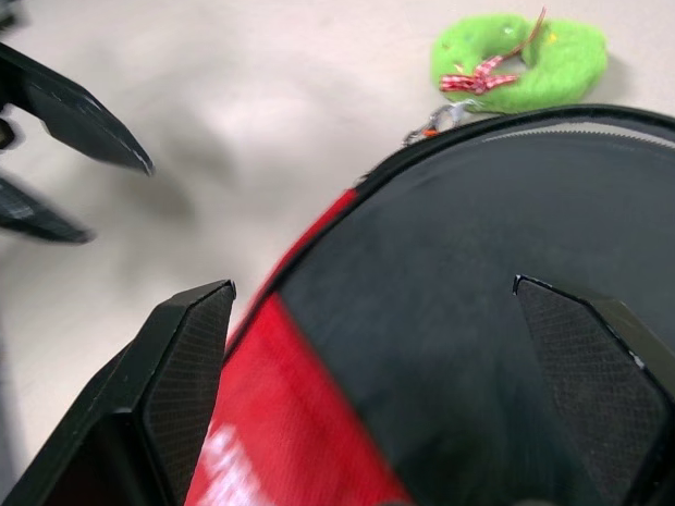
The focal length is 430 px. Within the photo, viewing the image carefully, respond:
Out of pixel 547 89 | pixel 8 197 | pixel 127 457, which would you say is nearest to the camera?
pixel 127 457

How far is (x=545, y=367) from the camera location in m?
0.09

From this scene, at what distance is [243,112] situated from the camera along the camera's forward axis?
0.28 m

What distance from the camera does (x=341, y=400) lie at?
13.6 centimetres

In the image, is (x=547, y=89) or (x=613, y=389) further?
(x=547, y=89)

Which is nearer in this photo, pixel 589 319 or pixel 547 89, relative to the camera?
pixel 589 319

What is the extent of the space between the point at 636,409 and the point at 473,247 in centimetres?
10.8

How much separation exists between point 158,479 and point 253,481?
0.08 meters

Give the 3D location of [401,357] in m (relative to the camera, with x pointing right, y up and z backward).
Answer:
(0.022, -0.036, -0.148)

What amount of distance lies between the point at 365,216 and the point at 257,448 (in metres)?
0.10

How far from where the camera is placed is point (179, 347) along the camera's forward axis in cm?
7.0

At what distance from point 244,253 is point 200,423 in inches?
5.77

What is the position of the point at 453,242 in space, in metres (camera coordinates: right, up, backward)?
(0.047, 0.004, -0.173)

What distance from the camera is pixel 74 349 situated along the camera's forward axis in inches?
8.37

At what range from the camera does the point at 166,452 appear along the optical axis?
64 millimetres

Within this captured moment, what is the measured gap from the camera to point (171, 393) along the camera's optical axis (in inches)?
2.61

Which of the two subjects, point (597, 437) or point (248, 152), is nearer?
point (597, 437)

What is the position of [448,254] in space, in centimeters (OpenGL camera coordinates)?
(4.4, 0.0, -17.1)

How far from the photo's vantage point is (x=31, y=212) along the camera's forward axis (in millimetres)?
153

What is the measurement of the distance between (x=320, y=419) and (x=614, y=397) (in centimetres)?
9.2

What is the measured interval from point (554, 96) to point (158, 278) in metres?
0.22

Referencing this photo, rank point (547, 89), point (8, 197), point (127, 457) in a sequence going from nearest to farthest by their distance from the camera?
1. point (127, 457)
2. point (8, 197)
3. point (547, 89)

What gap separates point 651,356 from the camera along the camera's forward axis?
65 millimetres
